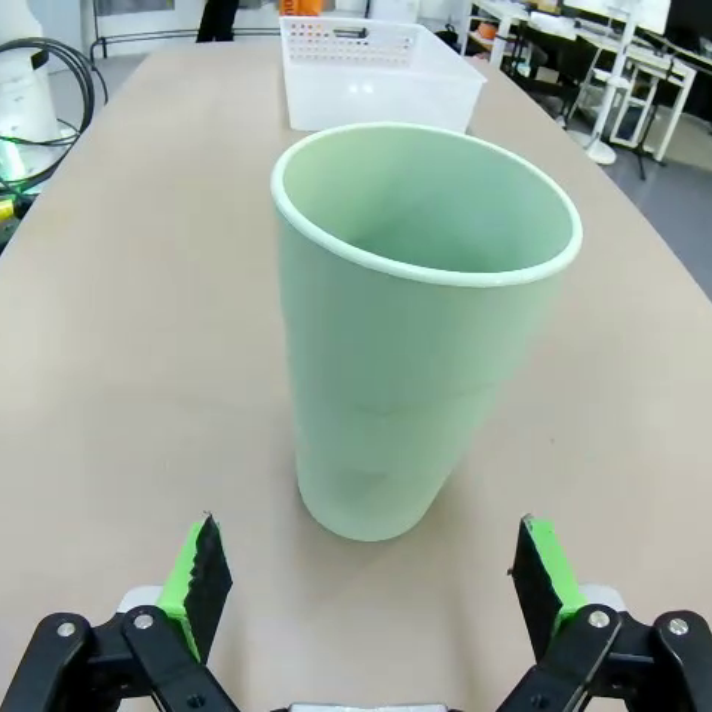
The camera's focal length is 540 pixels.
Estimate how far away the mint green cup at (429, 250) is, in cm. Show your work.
Real size ~ 12.6 cm
Edges: (419, 127), (448, 474)
Size in the image = sqrt((448 - 419)**2 + (474 - 127)**2) = 348 px
Distance = focal length * real size / size in the image = 540 * 12.6 / 348 = 19.6 cm
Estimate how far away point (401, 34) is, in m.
0.68
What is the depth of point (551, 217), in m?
0.15
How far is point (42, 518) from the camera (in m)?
0.22
